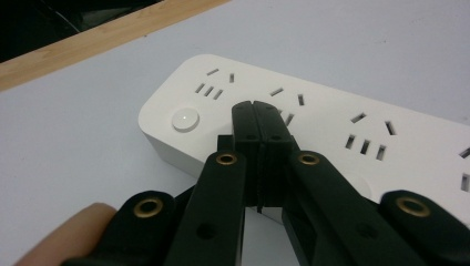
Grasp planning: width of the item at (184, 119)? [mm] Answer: Somewhere near 15 millimeters.
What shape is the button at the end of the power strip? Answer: Round
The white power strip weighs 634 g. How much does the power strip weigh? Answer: 634 g
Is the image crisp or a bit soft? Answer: A bit soft and grainy
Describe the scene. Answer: A black two-fingered gripper reaches over a white power strip lying on a pale surface. The strip has several sets of slots and a round button near one end. A wood-coloured edge runs across the upper left, with a dark area beyond it, and something skin-toned, likely a fingertip, shows at the lower left.
